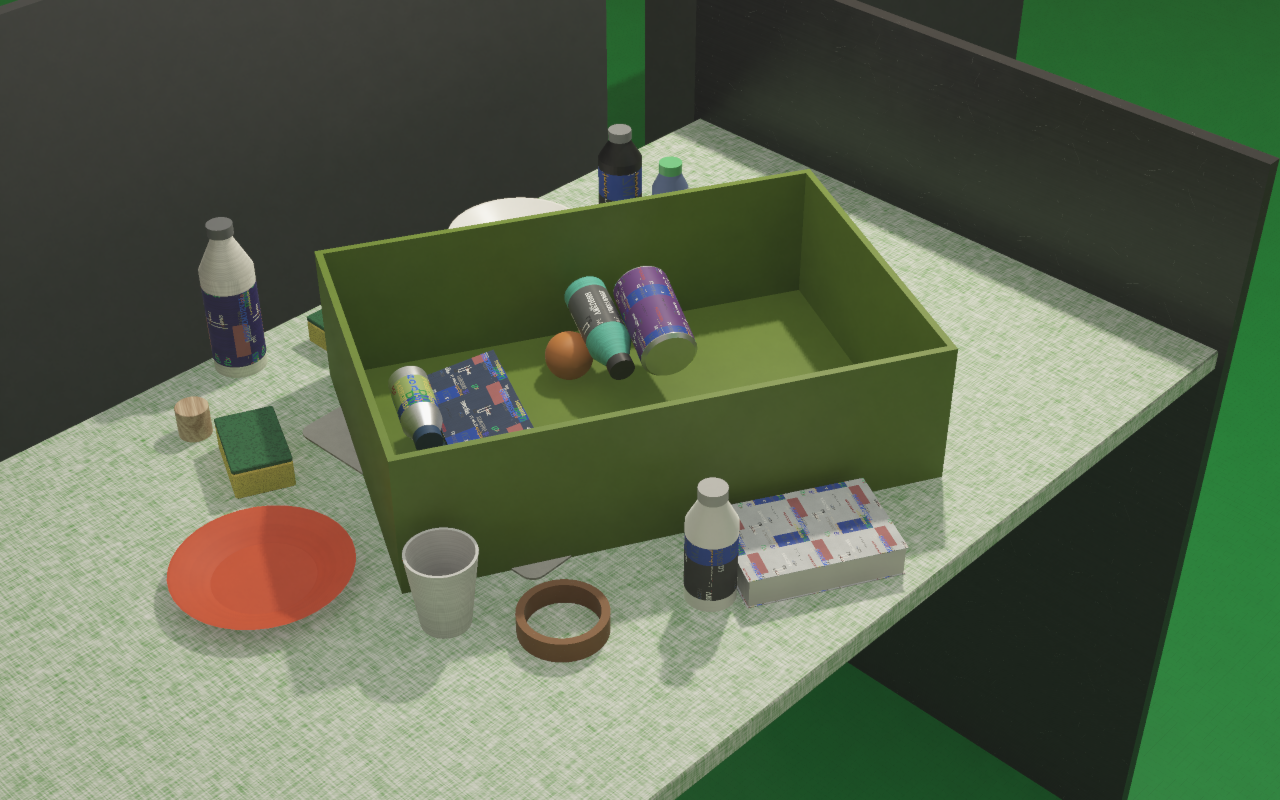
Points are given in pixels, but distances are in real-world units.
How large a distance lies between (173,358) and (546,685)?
0.92m

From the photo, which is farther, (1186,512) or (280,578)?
(1186,512)

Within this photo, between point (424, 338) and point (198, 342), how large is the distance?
43.9 centimetres

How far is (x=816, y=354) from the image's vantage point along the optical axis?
84.83 inches

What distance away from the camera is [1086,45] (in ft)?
15.81

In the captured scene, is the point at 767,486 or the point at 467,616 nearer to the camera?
the point at 467,616

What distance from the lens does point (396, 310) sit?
6.877 feet

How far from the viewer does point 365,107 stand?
2452 millimetres

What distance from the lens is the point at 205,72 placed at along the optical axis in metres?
2.24

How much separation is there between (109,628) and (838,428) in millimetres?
762

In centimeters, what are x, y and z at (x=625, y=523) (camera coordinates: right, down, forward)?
(-1.5, 12.7, 186.4)

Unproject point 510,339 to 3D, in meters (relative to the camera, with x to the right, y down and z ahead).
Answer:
(-0.156, -0.073, 2.171)

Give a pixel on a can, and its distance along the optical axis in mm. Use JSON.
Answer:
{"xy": [655, 321], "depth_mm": 2016}

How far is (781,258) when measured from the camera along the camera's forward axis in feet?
7.32

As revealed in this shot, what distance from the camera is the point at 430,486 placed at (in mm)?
1754

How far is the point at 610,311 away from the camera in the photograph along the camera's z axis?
2.07 meters

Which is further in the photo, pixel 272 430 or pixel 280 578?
pixel 272 430

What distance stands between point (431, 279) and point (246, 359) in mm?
238
